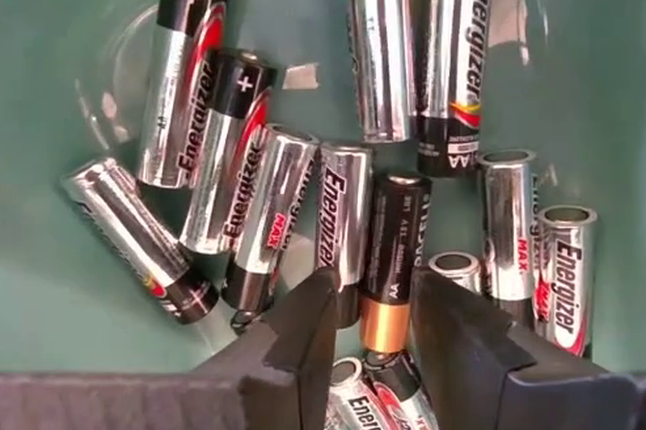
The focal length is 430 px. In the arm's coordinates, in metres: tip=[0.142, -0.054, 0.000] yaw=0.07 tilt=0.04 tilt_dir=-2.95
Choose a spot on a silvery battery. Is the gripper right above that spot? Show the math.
Silvery battery: at (391, 57)
Where the gripper would land: (378, 287)
Error right in the image ≈ 0.002 m
Error up in the image ≈ 0.056 m
Image right, in the arm's axes = (cos(yaw), sin(yaw)) = (cos(0.07), sin(0.07)) = (0.998, 0.070)
Image up, in the arm's axes = (-sin(yaw), cos(yaw)) = (-0.070, 0.998)
Move = error right × image right + error up × image up = 0.002 × (0.998, 0.070) + 0.056 × (-0.070, 0.998) = (-0.002, 0.056) m
Goal = tip + move = (0.142, -0.054) + (-0.002, 0.056) = (0.140, 0.002) m
Distance to move = √((-0.002)² + 0.056²) = 0.056 m
Lined up (within 0.02 m)? 0.056 ≥ 0.02, so no
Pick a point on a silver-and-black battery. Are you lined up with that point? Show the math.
Silver-and-black battery: at (233, 142)
Where the gripper would land: (378, 287)
Error right in the image ≈ -0.034 m
Error up in the image ≈ 0.038 m
Image right, in the arm's axes = (cos(yaw), sin(yaw)) = (cos(0.07), sin(0.07)) = (0.998, 0.070)
Image up, in the arm's axes = (-sin(yaw), cos(yaw)) = (-0.070, 0.998)
Move = error right × image right + error up × image up = -0.034 × (0.998, 0.070) + 0.038 × (-0.070, 0.998) = (-0.037, 0.036) m
Goal = tip + move = (0.142, -0.054) + (-0.037, 0.036) = (0.105, -0.018) m
Distance to move = √((-0.037)² + 0.036²) = 0.052 m
Lined up (within 0.02 m)? 0.052 ≥ 0.02, so no
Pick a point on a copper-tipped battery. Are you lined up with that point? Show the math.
Copper-tipped battery: at (402, 188)
Where the gripper would land: (378, 287)
Error right in the image ≈ 0.005 m
Error up in the image ≈ 0.027 m
Image right, in the arm's axes = (cos(yaw), sin(yaw)) = (cos(0.07), sin(0.07)) = (0.998, 0.070)
Image up, in the arm's axes = (-sin(yaw), cos(yaw)) = (-0.070, 0.998)
Move = error right × image right + error up × image up = 0.005 × (0.998, 0.070) + 0.027 × (-0.070, 0.998) = (0.003, 0.027) m
Goal = tip + move = (0.142, -0.054) + (0.003, 0.027) = (0.145, -0.027) m
Distance to move = √(0.003² + 0.027²) = 0.027 m
Lined up (within 0.02 m)? 0.027 ≥ 0.02, so no
